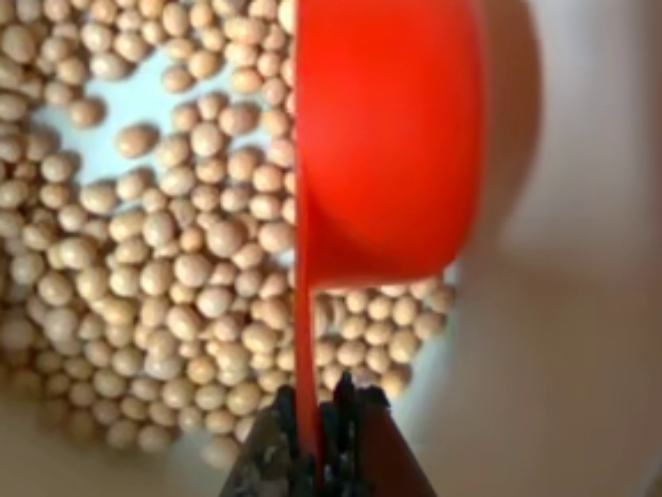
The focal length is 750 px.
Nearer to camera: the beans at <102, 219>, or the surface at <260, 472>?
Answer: Should be the surface at <260, 472>.
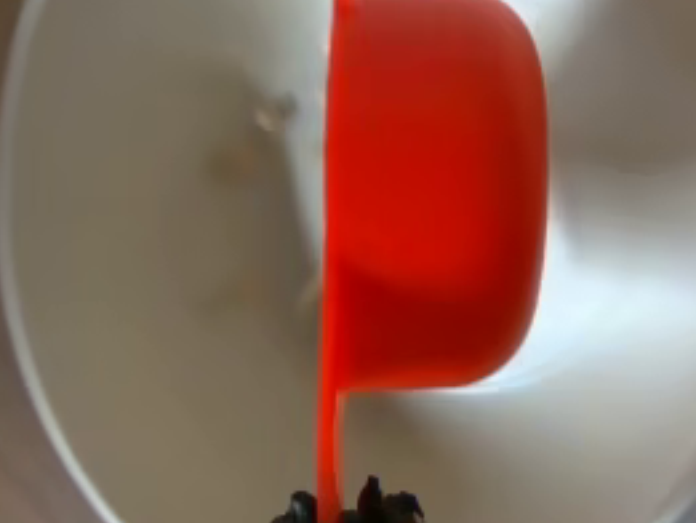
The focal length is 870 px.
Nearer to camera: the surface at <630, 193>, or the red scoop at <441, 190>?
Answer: Should be the red scoop at <441, 190>.
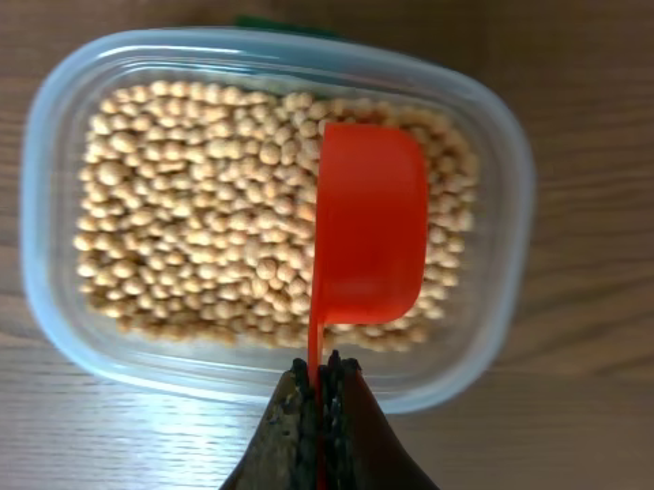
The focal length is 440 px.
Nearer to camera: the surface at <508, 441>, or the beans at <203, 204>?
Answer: Should be the beans at <203, 204>.
